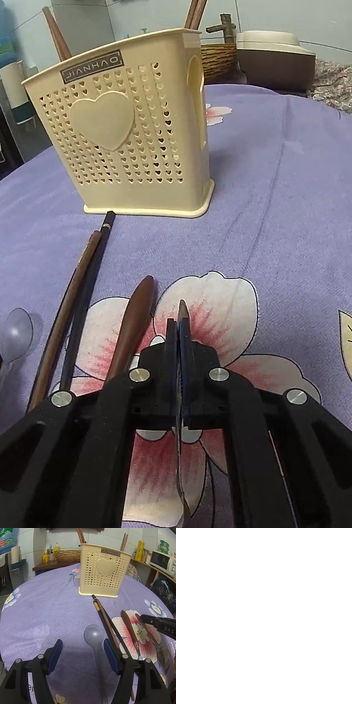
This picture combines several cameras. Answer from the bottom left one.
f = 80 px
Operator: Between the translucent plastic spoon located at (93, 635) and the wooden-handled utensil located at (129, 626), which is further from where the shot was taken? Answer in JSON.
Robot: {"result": "wooden-handled utensil"}
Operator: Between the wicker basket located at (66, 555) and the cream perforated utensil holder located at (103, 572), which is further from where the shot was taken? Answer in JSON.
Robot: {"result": "wicker basket"}
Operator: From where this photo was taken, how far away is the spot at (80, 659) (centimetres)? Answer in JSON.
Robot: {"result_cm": 12}
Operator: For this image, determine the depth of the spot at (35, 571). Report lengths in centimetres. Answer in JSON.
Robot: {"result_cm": 68}
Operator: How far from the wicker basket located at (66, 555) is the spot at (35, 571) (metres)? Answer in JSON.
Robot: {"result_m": 0.38}
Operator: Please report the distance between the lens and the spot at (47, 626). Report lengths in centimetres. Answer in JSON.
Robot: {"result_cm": 15}
